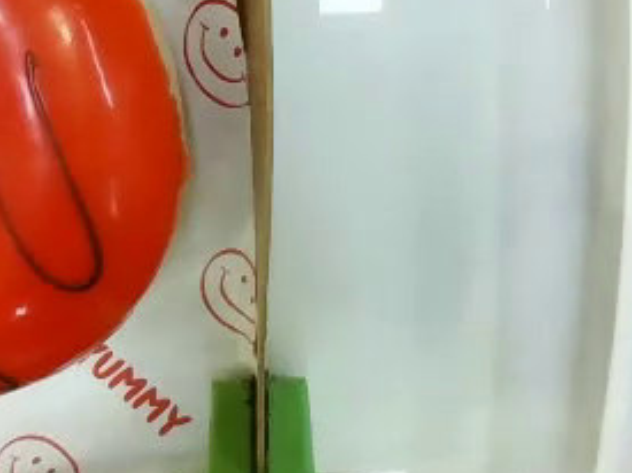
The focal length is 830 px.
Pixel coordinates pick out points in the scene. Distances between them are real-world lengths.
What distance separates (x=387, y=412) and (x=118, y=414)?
0.173 feet

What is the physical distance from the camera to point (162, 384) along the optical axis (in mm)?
157

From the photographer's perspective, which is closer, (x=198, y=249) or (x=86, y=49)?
(x=86, y=49)

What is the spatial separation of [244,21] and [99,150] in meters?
0.034

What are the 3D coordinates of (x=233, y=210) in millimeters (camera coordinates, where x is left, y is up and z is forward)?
(14, 4, 140)

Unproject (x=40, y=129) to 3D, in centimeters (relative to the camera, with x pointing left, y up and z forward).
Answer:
(3.6, 1.4, 10.5)

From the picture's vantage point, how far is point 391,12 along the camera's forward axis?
13.7cm

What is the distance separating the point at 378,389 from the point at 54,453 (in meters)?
0.067

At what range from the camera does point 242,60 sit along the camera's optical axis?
0.422 feet

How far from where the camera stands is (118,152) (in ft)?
0.362

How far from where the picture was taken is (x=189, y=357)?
0.506 ft

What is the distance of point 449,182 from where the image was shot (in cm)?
14.7

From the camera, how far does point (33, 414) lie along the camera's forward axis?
0.157 meters

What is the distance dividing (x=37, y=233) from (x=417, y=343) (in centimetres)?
7.7

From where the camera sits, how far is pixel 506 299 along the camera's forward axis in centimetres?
15.4

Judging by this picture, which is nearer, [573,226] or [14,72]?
[14,72]

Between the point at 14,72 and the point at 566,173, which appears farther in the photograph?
the point at 566,173

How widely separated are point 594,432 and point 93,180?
0.371 ft

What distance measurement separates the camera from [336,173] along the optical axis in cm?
14.6

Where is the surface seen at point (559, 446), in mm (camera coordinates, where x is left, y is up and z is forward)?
(-51, -43, 164)
